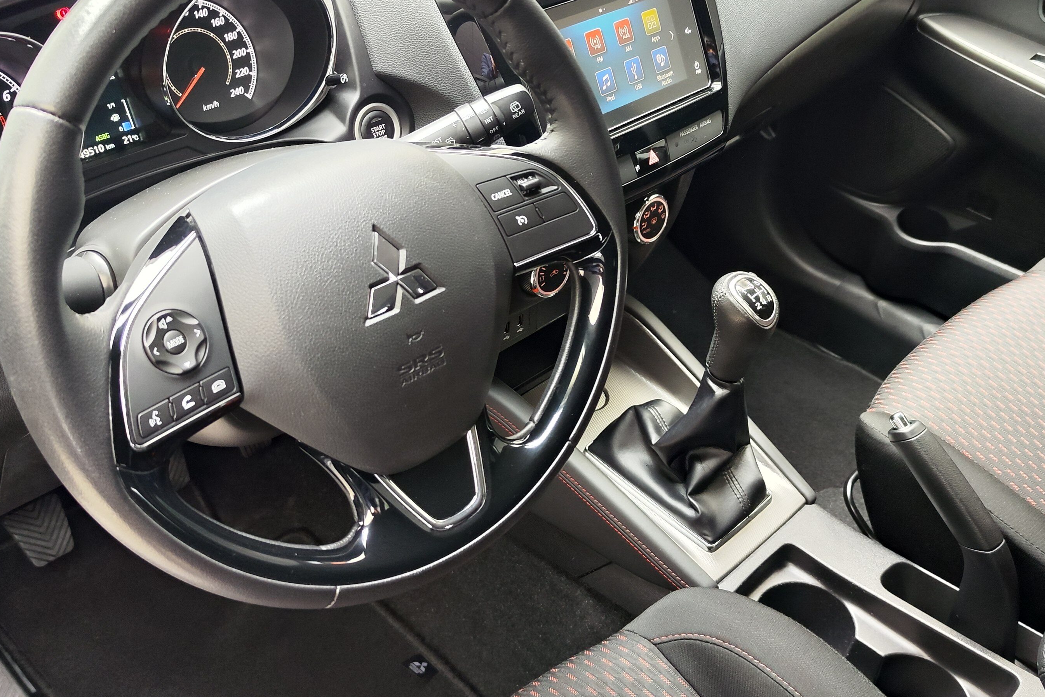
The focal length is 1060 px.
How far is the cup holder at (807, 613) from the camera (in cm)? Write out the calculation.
Endpoints: (769, 588), (854, 643)
Physical span ≈ 8.9 cm
Span in pixels = √((854 − 769)² + (643 − 588)²) = 101 px
Depth = focal length × physical span / span in pixels = 1060 × 8.9 / 101 = 93.4 cm
